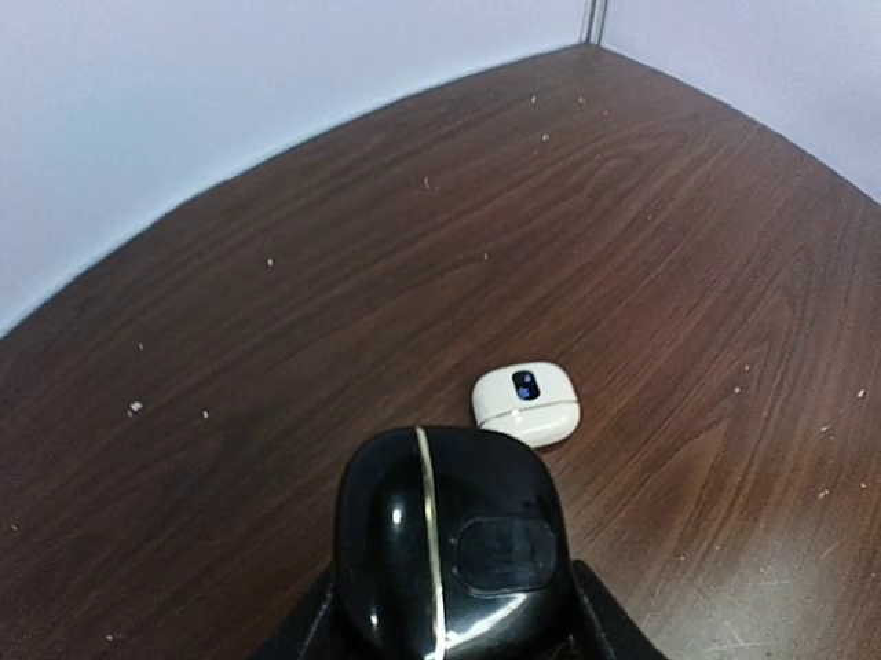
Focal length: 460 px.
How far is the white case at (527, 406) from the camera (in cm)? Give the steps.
True size ≈ 5.3 cm
Opposite edges: (474, 415), (575, 398)
Size in pixels = √((575 − 474)² + (415 − 398)²) = 102 px
Distance = focal length × true size / size in pixels = 460 × 5.3 / 102 = 23.9 cm
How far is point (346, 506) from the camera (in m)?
0.072
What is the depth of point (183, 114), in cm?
33.1
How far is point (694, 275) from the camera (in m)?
0.313
